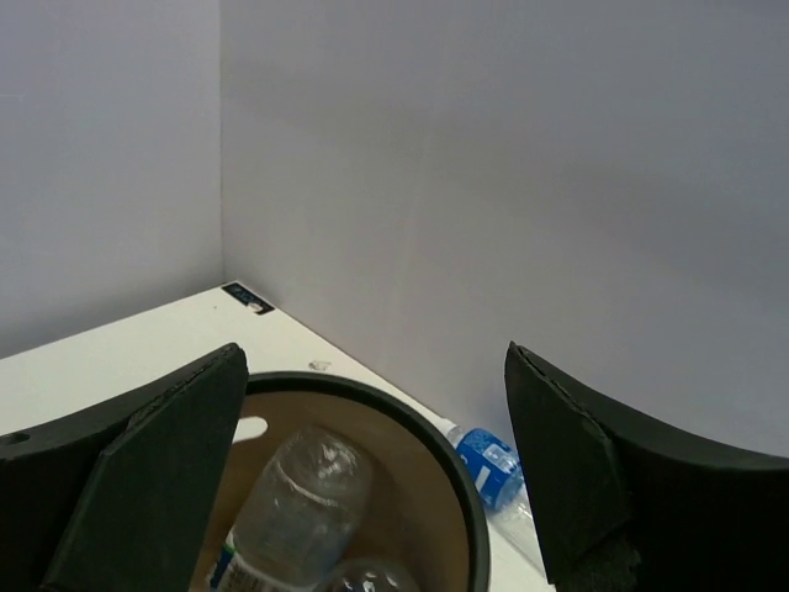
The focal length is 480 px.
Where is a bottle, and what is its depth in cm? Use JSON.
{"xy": [302, 500], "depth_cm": 27.9}
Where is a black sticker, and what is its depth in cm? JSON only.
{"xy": [248, 297], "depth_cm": 82.6}
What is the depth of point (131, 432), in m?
0.085
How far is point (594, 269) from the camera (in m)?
0.470
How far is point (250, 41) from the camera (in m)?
0.665
